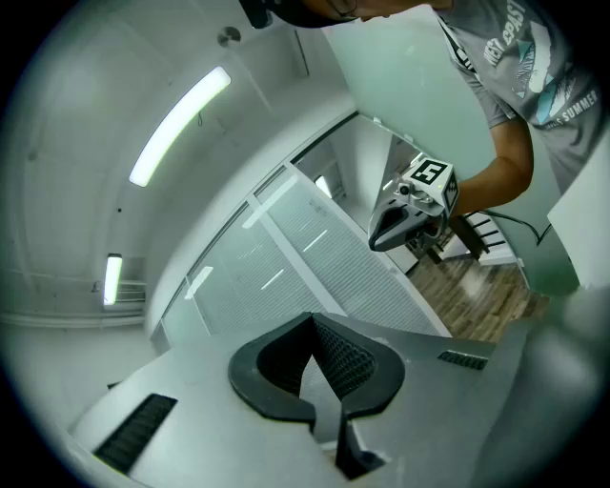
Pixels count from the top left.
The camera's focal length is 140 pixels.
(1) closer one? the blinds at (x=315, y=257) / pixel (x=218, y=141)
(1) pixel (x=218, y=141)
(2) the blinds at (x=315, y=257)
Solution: (2) the blinds at (x=315, y=257)
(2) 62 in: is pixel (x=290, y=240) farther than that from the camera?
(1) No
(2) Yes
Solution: (1) No
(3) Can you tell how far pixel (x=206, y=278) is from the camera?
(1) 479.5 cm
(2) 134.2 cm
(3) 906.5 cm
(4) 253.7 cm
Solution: (2) 134.2 cm
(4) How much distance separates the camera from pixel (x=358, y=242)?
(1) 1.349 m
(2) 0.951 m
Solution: (2) 0.951 m
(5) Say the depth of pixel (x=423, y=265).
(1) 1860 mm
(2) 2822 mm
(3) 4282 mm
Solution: (2) 2822 mm
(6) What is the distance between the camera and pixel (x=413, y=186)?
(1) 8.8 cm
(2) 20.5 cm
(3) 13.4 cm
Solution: (2) 20.5 cm
